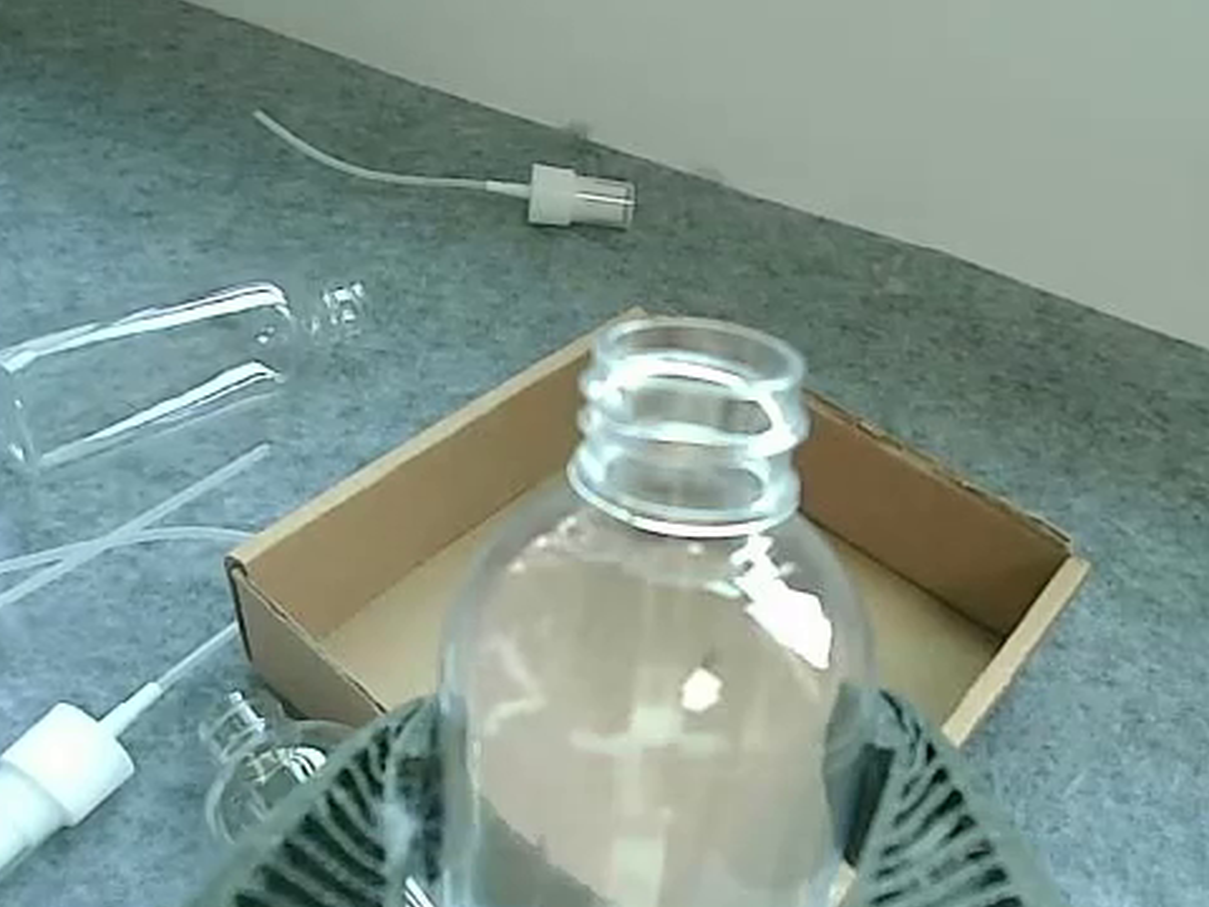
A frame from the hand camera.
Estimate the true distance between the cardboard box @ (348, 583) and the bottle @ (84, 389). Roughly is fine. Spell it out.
One hundred seventeen millimetres.
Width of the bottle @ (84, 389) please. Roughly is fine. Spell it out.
Thirty-six millimetres.
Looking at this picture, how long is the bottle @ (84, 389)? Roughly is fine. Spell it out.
One hundred twenty-one millimetres.
